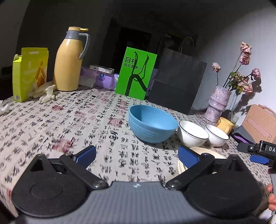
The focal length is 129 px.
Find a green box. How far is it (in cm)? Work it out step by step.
Location: (136, 71)
Edge pixels: (120, 69), (150, 77)
Apparent span = sqrt((150 - 120)**2 + (77 - 69)**2) = 31 px
Real span ~ 17.7 cm
Depth = focal length * real span / apparent span = 129 * 17.7 / 31 = 73.7 cm
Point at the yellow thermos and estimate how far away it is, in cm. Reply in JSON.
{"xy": [69, 59], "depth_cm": 49.3}
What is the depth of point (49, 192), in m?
0.04
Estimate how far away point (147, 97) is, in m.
0.79
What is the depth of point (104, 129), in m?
0.38
